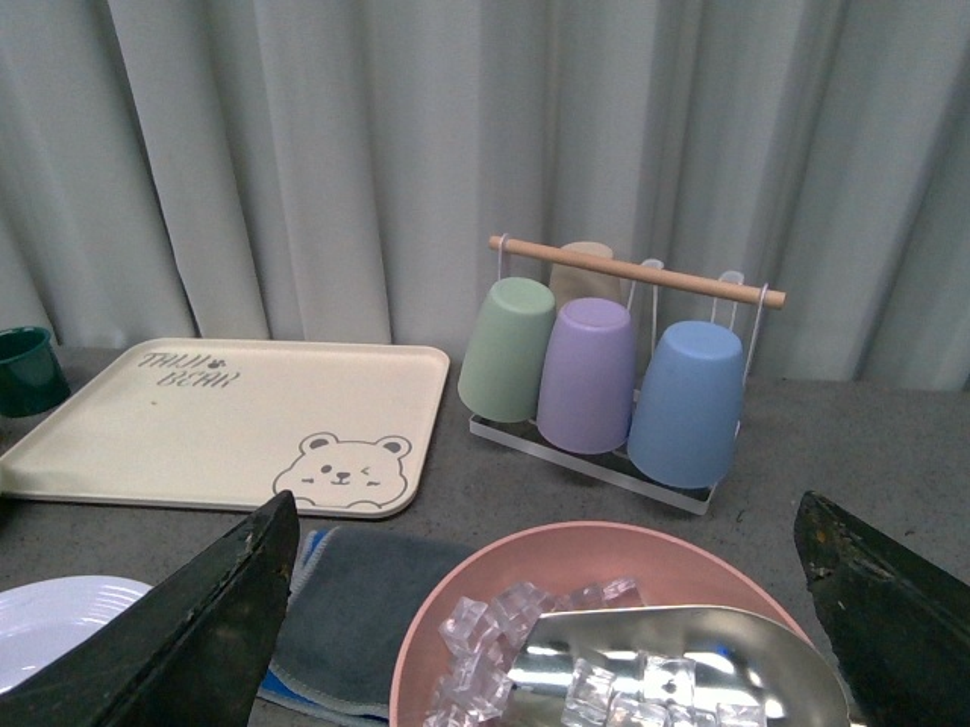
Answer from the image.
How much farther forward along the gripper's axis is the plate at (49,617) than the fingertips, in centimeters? 17.9 centimeters.
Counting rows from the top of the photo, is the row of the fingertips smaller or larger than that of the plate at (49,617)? Smaller.
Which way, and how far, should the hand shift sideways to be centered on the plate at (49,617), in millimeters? 292 millimeters left.
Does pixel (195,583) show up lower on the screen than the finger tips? Yes.
